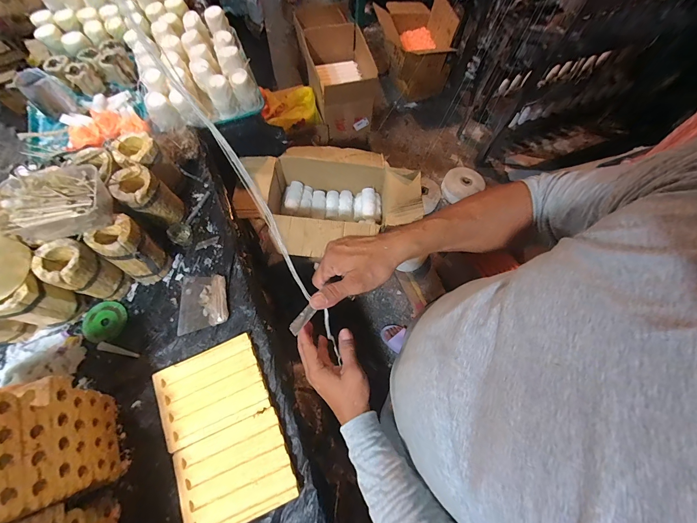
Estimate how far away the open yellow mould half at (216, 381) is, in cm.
62.4
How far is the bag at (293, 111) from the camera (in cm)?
143.3
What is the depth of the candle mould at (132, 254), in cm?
66.6
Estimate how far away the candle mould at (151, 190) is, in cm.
71.2
